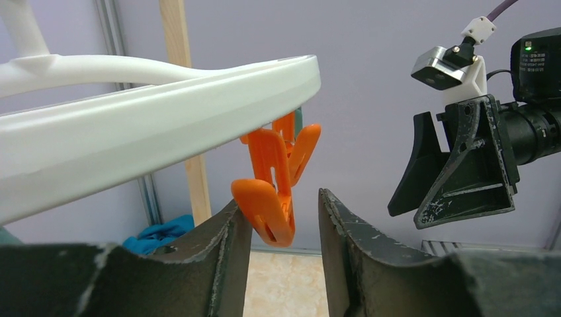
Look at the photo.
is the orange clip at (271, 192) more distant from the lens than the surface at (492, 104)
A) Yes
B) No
B
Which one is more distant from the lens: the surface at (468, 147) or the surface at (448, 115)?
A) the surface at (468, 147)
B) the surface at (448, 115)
B
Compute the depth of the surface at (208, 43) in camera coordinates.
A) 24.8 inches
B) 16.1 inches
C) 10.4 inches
A
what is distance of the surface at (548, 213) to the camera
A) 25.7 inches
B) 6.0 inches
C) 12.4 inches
A
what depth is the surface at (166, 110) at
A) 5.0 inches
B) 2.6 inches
B
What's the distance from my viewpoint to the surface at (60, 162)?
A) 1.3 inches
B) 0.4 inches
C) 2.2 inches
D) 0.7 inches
C
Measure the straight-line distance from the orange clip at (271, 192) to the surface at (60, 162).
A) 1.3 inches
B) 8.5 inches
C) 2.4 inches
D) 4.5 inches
C
